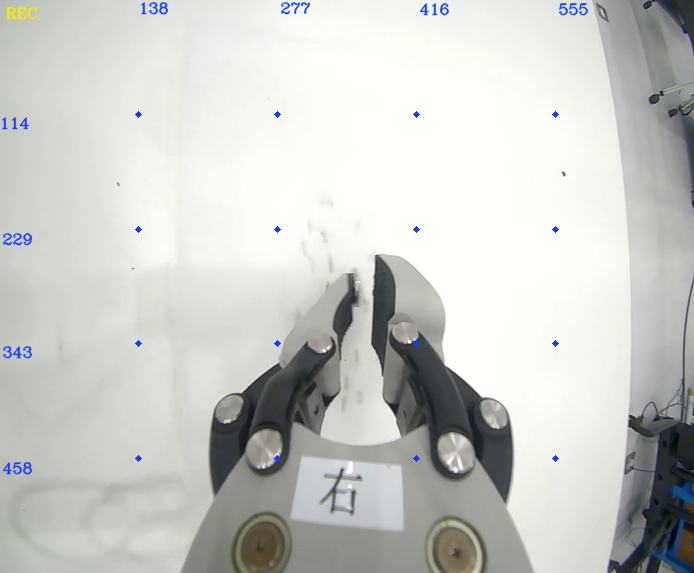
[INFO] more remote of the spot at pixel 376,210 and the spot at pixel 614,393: The spot at pixel 614,393.
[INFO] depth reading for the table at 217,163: 13 cm.
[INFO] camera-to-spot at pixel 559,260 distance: 20 cm.
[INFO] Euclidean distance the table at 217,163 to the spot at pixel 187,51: 6 cm.
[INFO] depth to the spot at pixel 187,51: 13 cm.
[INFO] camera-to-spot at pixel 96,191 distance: 11 cm.
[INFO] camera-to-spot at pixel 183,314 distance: 12 cm.
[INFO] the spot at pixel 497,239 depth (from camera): 18 cm.
